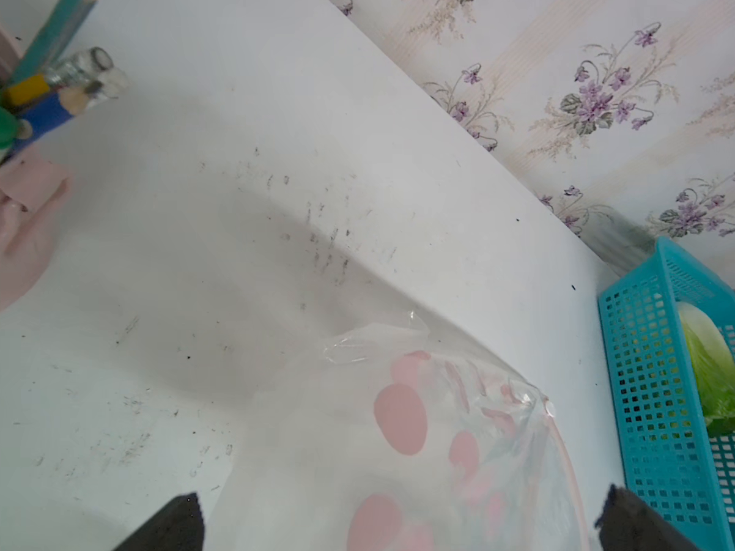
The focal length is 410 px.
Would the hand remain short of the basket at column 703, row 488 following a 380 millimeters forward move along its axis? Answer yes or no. No.
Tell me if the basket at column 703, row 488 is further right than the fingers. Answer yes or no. Yes.
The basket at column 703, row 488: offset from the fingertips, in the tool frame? Right 291 millimeters, then down 262 millimeters, then forward 209 millimeters.
